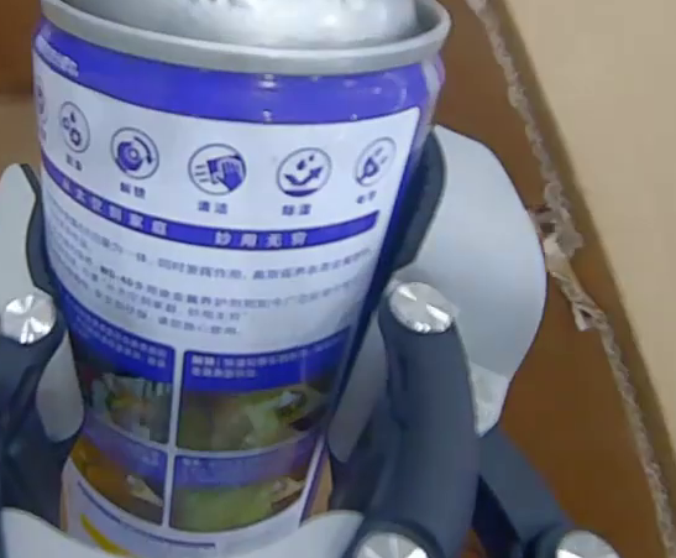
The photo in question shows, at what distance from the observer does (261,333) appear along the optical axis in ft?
0.298

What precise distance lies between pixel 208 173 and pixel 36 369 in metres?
0.038

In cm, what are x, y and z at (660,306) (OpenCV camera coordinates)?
(10.7, 0.9, 22.7)

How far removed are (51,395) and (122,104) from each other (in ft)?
0.151

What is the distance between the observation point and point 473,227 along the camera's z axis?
0.097m

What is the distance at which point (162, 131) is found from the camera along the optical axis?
0.071 m

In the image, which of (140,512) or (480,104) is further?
(480,104)

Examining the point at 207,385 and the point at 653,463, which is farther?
the point at 653,463

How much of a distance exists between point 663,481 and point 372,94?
0.201 metres

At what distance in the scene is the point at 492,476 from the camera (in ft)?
0.294

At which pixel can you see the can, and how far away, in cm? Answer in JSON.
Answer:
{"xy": [228, 124], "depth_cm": 7.0}

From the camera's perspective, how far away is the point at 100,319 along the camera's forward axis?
9.0cm

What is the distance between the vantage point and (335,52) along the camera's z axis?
70mm

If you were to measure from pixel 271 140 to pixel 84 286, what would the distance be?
39 millimetres

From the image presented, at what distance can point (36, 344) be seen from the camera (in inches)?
3.20

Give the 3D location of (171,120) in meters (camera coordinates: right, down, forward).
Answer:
(-0.021, -0.019, 0.070)

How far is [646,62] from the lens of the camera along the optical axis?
0.239 meters
